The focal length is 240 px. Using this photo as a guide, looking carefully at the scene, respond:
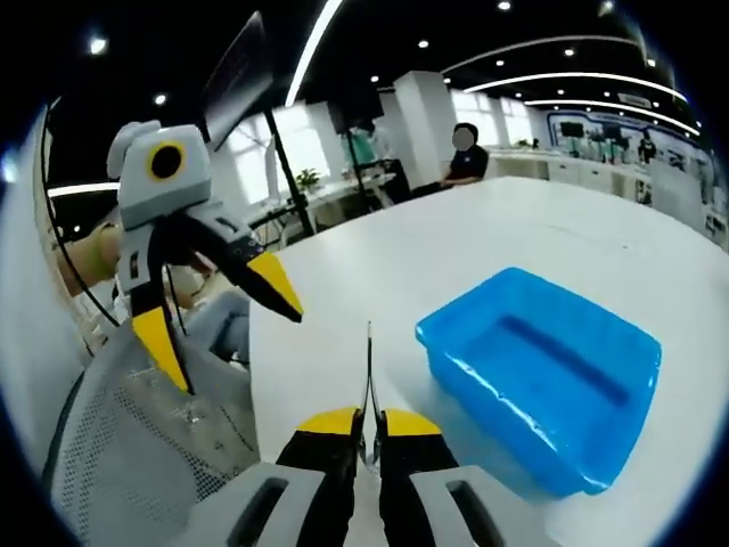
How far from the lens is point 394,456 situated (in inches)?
2.53

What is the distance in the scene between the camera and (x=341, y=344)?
252 mm

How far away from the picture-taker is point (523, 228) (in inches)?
15.08

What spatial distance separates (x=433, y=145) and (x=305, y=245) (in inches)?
129.94

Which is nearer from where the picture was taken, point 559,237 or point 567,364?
point 567,364

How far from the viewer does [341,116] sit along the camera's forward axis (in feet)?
4.728

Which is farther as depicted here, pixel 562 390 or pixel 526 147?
pixel 526 147

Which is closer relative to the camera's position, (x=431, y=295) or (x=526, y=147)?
(x=431, y=295)

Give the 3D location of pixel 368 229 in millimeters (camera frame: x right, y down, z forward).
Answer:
(2, -158, 591)

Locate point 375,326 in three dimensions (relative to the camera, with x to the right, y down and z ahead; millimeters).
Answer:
(8, 38, 264)

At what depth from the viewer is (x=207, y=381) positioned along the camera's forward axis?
194 mm

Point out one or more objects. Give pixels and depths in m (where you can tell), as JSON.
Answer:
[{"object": "blue container", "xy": [547, 370], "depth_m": 0.146}, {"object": "tweezers", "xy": [369, 366]}]

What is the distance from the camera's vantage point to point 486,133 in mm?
3852

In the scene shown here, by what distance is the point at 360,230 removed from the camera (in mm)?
602

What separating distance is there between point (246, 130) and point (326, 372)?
14.015ft

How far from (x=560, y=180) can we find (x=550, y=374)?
102.09 inches

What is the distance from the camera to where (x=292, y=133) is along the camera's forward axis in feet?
10.469

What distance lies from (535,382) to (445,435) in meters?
0.081
